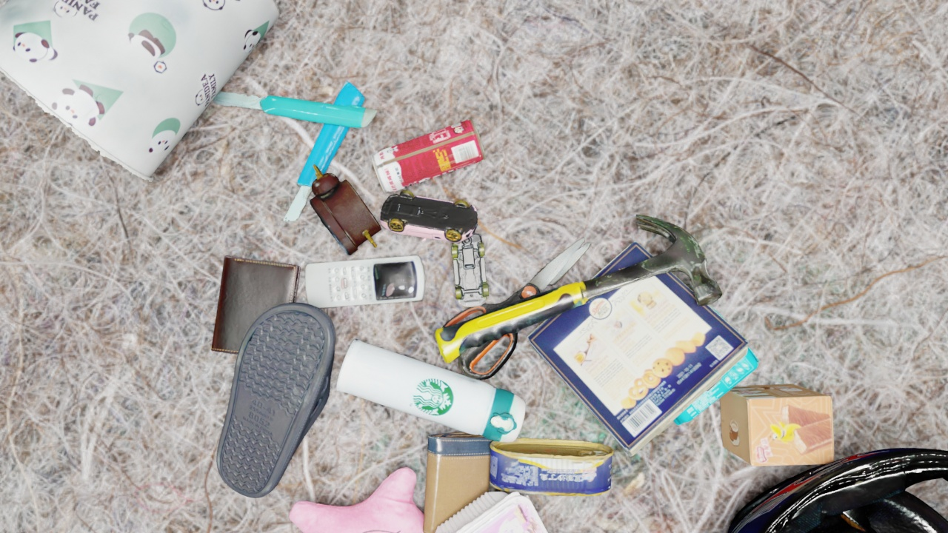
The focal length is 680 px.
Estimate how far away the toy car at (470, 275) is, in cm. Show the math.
Edge pixels: (466, 237), (474, 306)
Physical span across the line of sight ≈ 8.7 cm
Apparent span = √((474 - 466)² + (306 - 237)²) = 69 px
Distance from the camera = focal length × physical span / apparent span = 680 × 8.7 / 69 = 85.7 cm
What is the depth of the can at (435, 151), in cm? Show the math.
Edge pixels: (375, 174), (478, 137)
Physical span across the line of sight ≈ 13.5 cm
Apparent span = √((478 - 375)² + (174 - 137)²) = 109 px
Distance from the camera = focal length × physical span / apparent span = 680 × 13.5 / 109 = 84.2 cm
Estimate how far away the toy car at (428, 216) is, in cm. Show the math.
Edge pixels: (381, 208), (477, 226)
Physical span across the line of sight ≈ 12.0 cm
Apparent span = √((477 - 381)² + (226 - 208)²) = 98 px
Distance from the camera = focal length × physical span / apparent span = 680 × 12.0 / 98 = 83.3 cm
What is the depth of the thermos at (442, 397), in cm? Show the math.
Edge pixels: (341, 363), (523, 422)
Physical span across the line of sight ≈ 23.1 cm
Apparent span = √((523 - 341)² + (422 - 363)²) = 191 px
Distance from the camera = focal length × physical span / apparent span = 680 × 23.1 / 191 = 82.2 cm
